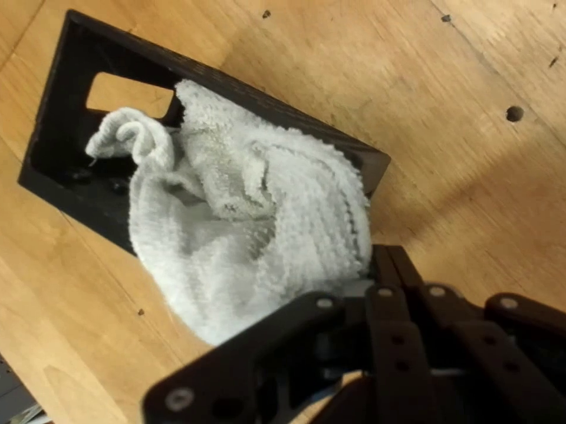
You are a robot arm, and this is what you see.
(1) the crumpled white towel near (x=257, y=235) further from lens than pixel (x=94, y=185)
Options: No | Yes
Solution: No
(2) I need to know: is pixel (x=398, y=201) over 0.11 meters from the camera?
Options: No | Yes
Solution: Yes
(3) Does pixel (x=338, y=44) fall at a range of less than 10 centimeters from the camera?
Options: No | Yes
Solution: No
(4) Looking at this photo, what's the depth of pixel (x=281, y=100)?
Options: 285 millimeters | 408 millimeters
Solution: 285 millimeters
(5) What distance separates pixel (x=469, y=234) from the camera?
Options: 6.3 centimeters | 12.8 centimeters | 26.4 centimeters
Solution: 26.4 centimeters
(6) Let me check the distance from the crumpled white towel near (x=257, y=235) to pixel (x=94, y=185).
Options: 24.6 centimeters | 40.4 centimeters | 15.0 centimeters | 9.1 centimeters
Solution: 9.1 centimeters
